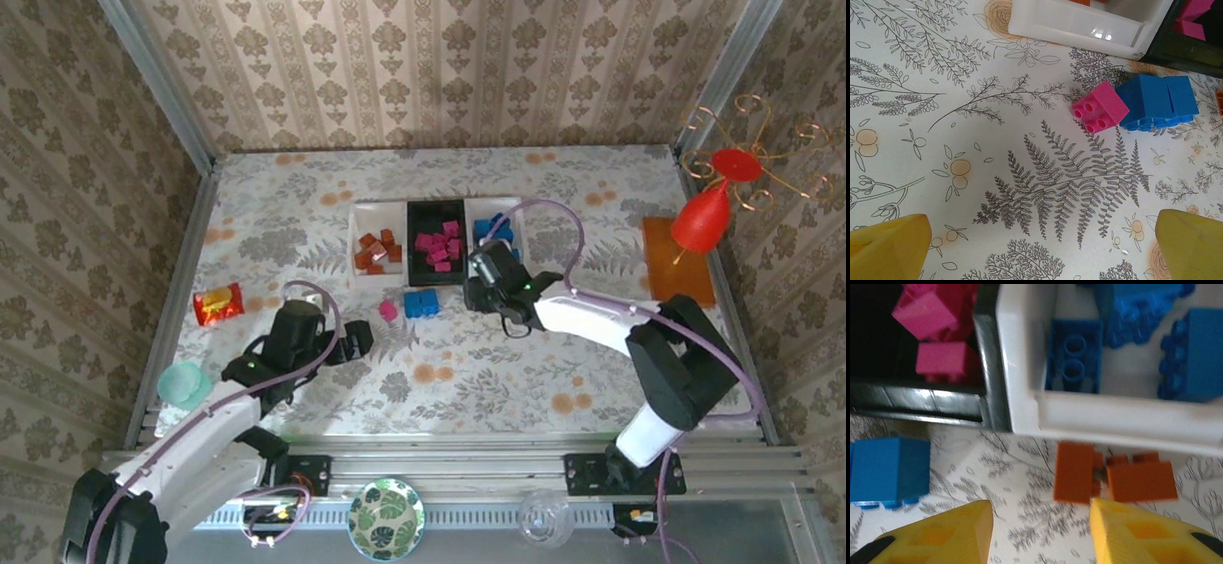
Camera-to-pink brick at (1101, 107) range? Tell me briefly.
Estimated at 17.0 cm.
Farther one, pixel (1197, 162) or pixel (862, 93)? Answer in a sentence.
I think pixel (1197, 162).
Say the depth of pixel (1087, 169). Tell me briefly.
Roughly 19.0 cm.
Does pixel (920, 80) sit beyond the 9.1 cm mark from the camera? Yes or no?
yes
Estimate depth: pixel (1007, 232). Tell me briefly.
15.6 cm or so.
